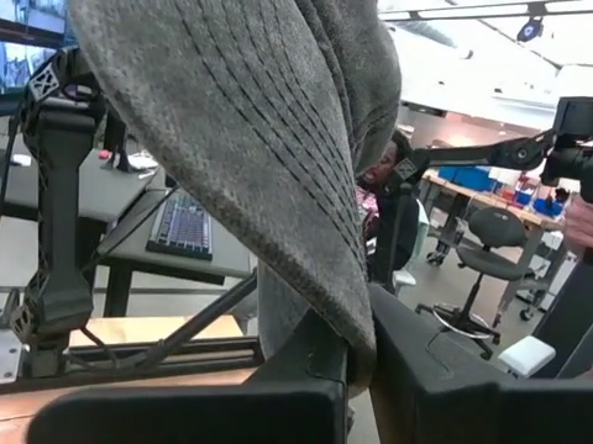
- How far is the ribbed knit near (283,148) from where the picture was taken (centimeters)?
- 8.5 cm
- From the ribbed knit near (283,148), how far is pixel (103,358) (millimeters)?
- 721 mm
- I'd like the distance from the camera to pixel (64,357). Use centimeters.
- 63.1 cm
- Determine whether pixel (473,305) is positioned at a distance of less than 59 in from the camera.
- Nope
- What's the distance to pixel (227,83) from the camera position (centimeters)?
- 8.0 cm
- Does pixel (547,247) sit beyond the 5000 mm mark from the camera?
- Nope
